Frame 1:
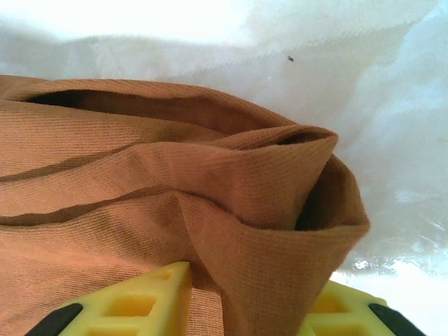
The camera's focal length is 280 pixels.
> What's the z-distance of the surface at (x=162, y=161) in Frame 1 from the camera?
Maybe 80 millimeters.
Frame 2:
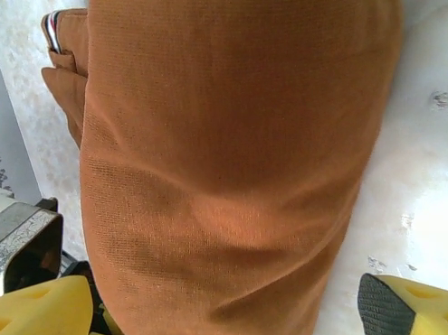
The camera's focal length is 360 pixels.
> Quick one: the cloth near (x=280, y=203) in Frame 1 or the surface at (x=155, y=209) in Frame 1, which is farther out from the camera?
The surface at (x=155, y=209) in Frame 1 is the farther one.
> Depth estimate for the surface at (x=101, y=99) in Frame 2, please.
Looks like 96 millimeters.
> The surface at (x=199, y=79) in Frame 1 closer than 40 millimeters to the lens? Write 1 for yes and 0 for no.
0
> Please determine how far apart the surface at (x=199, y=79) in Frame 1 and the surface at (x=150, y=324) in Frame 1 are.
Straight line: 74 millimeters.
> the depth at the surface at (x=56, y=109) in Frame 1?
Looks like 85 millimeters.
